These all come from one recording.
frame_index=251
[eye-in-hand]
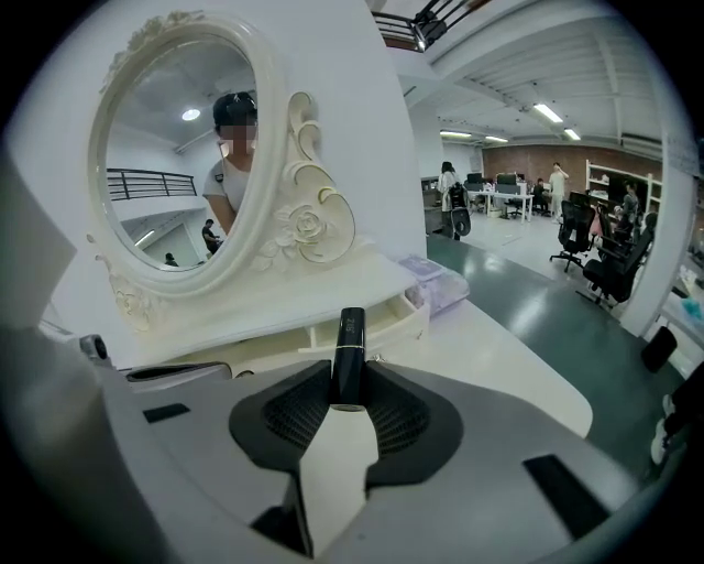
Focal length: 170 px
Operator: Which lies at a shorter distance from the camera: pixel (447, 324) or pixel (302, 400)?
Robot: Pixel (302, 400).
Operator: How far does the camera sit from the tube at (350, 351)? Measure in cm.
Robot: 11.3 cm.
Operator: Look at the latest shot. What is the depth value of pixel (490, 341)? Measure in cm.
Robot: 19.9 cm.
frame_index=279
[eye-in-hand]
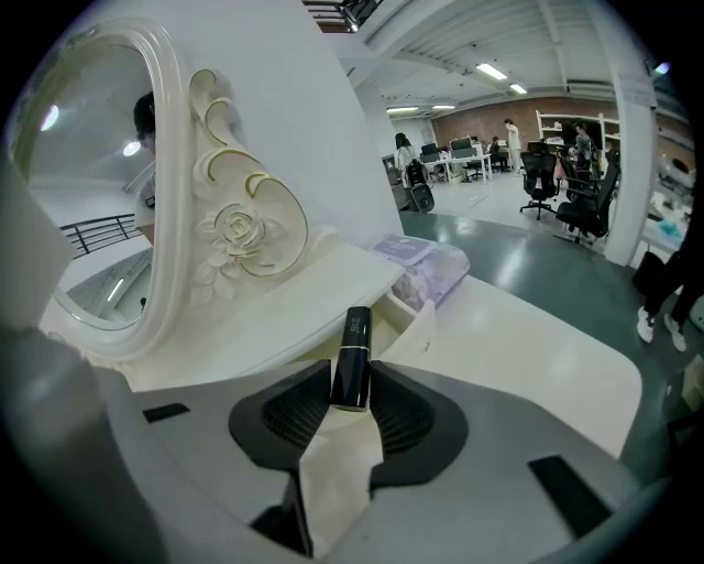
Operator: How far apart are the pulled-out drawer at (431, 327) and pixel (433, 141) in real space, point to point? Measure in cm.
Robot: 572.7 cm.
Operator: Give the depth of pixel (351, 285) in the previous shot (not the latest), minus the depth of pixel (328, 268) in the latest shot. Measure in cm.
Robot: 3.7 cm.
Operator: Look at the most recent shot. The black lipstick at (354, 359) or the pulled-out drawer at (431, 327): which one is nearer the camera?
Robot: The black lipstick.
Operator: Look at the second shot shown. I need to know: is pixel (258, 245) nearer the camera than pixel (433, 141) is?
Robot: Yes.
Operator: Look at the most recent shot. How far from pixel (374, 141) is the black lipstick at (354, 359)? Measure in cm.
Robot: 35.1 cm.
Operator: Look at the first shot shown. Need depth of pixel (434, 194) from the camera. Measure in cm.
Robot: 302.7 cm.
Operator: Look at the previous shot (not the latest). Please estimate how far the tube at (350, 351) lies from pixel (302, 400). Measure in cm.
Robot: 4.9 cm.
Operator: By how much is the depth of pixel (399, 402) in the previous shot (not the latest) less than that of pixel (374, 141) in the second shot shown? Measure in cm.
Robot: 19.3 cm.
